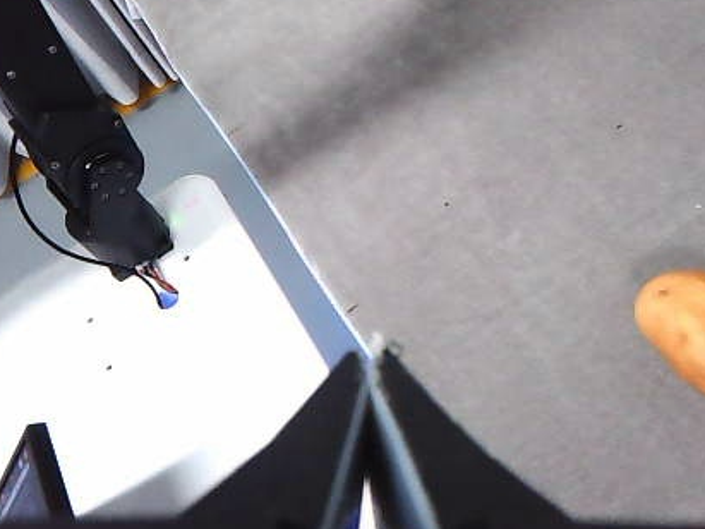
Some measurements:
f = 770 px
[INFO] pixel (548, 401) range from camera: 50.7 cm
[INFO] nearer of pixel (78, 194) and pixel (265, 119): Pixel (78, 194)
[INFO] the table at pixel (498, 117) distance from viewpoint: 61.9 cm
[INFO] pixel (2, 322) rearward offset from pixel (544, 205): 9.1 cm
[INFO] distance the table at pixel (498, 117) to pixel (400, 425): 54.7 cm
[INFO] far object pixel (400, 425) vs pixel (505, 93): Pixel (505, 93)
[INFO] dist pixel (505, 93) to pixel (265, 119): 21.4 cm
